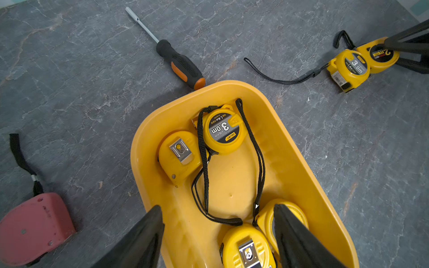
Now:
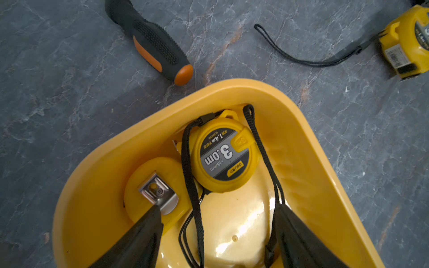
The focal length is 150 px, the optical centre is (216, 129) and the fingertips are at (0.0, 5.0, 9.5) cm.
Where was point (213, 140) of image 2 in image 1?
[217, 119]
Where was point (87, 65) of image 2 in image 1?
[140, 78]
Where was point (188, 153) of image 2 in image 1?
[202, 124]
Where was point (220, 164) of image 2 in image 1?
[221, 133]
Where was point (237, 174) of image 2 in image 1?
[231, 139]
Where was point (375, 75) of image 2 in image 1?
[328, 91]
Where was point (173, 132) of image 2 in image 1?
[192, 116]
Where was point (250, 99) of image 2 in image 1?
[239, 95]
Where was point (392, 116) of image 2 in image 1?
[344, 118]
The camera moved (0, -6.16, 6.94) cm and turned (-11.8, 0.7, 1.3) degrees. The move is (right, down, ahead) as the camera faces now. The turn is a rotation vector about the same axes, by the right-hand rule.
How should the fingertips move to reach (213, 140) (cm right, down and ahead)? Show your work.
In image 1: (217, 119)
Lens distortion: small
Without the rotation = (217, 119) rotated by (11.8, -0.7, -1.3) degrees = (215, 87)
Shift in y = 87 − 140 = -53 px
Pixels from centre = 87 − 129 = -42 px
Depth = (focal length × move down − pixels from centre × move ahead) ÷ shift = (150 × (-6.16) − (-42) × 6.94) ÷ (-53) = (-924 − (-291.48)) ÷ (-53) = -632.52 ÷ (-53) = 11.9 cm
Right of the camera = (x − centre x) × depth ÷ focal length = (213 − 216) × 11.9 ÷ 150 = -0.2 cm
Down from the camera = (y − centre y) × depth ÷ focal length = (140 − 129) × 11.9 ÷ 150 = 0.9 cm
From the fingertips = (right, down, depth) − fingertips = (-0.2, 0.9, 11.9) − (0.0, 5.0, 9.5) = (-0.2, -4.1, 2.4) cm
If I closed now, would that point be between the fingertips? no
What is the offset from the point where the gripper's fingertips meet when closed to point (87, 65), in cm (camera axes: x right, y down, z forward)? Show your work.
In image 1: (140, 78)
Lens distortion: small
Without the rotation = (140, 78) rotated by (11.8, -0.7, -1.3) degrees = (128, 42)
Shift in x = 128 − 87 = 41 px
Pixels from centre = 128 − 216 = -88 px
Depth = (focal length × move right − pixels from centre × move ahead) ÷ shift = (150 × 0 − (-88) × 6.94) ÷ 41 = (0 − (-610.72)) ÷ 41 = 610.72 ÷ 41 = 14.9 cm
Right of the camera ≈ -12.9 cm
Down from the camera ≈ -6.0 cm
From the fingertips = (right, down, depth) − fingertips = (-12.9, -6.0, 14.9) − (0.0, 5.0, 9.5) = (-12.9, -11.0, 5.4) cm
If I closed now, would that point be between the fingertips? no
